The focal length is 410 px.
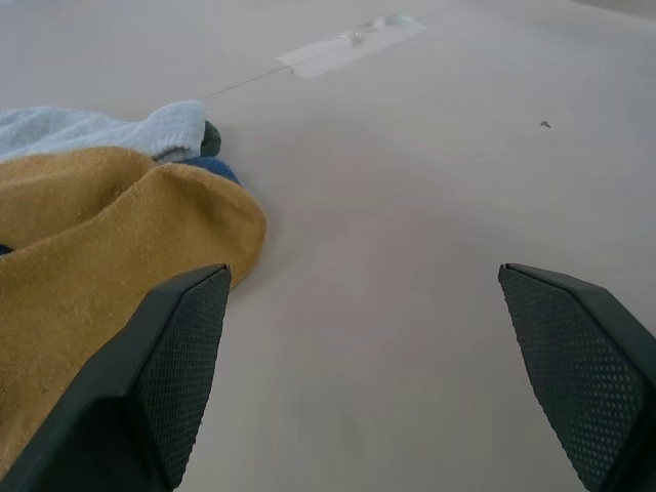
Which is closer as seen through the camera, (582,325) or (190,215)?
(582,325)

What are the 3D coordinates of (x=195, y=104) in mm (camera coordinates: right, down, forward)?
(-83, -90, 253)

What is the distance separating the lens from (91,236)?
19.1 cm

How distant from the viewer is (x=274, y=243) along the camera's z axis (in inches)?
8.65

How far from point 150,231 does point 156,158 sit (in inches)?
2.20

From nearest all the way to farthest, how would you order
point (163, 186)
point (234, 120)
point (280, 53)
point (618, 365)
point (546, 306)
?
1. point (618, 365)
2. point (546, 306)
3. point (163, 186)
4. point (234, 120)
5. point (280, 53)

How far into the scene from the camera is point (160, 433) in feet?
0.20

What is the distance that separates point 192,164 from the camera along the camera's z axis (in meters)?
0.23

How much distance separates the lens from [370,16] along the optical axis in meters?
0.44

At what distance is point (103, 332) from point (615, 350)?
179mm

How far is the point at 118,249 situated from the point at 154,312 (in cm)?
13.8

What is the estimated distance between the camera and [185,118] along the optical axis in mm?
239

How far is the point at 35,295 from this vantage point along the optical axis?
0.563ft

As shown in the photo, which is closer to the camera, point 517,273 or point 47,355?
point 517,273

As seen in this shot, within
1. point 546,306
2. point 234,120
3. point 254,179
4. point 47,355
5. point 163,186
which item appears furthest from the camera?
point 234,120

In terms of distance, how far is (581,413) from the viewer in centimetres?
7.0

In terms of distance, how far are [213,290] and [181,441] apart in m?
0.03

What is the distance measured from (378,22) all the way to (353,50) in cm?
7.7

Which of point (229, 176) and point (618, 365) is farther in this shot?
point (229, 176)

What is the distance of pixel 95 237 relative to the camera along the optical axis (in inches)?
7.52

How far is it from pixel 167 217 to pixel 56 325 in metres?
0.07

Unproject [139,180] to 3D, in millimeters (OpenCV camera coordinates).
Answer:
(-94, -34, 203)

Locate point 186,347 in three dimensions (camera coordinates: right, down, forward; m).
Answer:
(-0.025, 0.018, 0.072)
